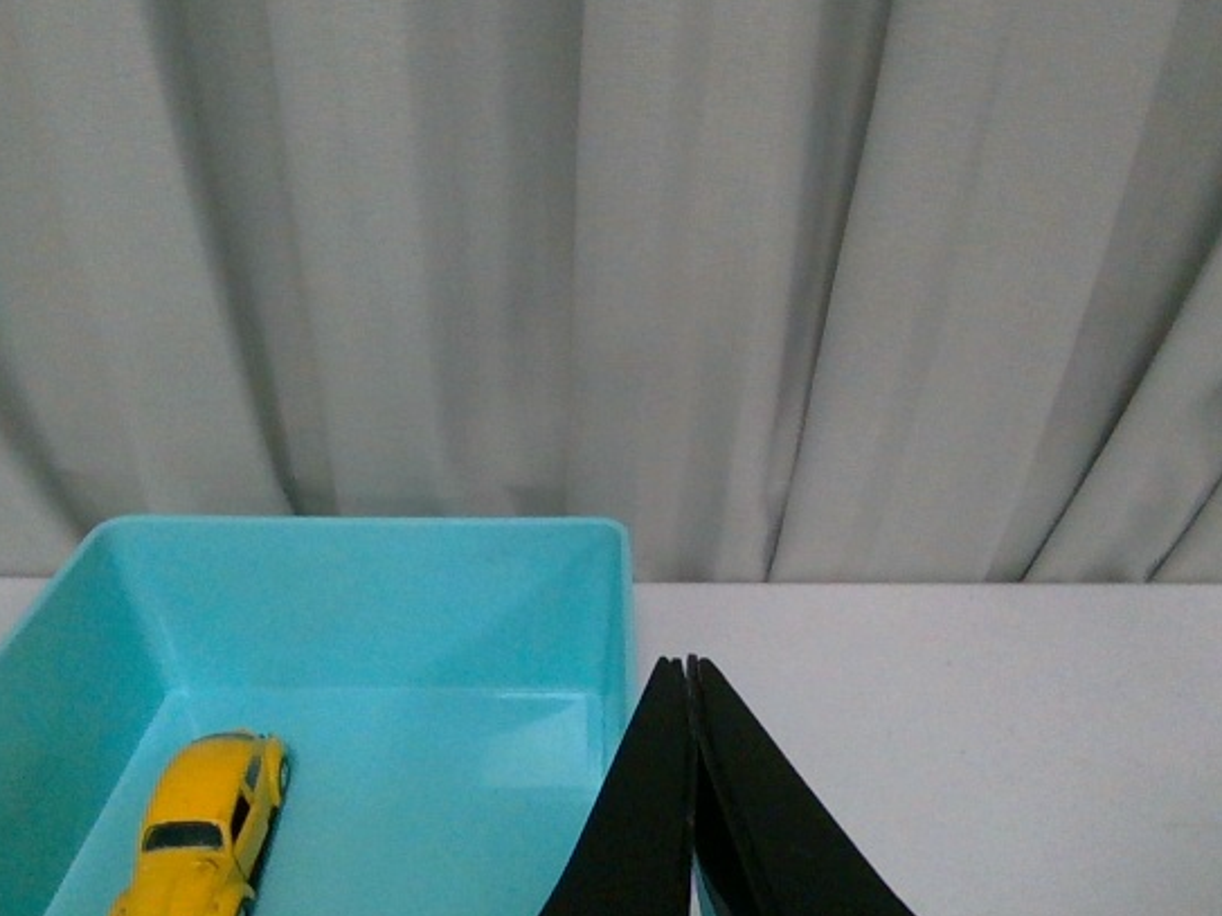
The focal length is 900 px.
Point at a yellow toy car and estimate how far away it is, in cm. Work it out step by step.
Location: (201, 851)
Edges: (142, 838), (257, 871)
Span in the image = sqrt((257 - 142)**2 + (871 - 838)**2) = 120 px
True span ~ 4.5 cm
Distance = focal length * true span / span in the image = 900 * 4.5 / 120 = 33.8 cm
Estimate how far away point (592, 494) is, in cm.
49.8
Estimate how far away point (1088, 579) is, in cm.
54.7
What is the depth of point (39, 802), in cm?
34.7
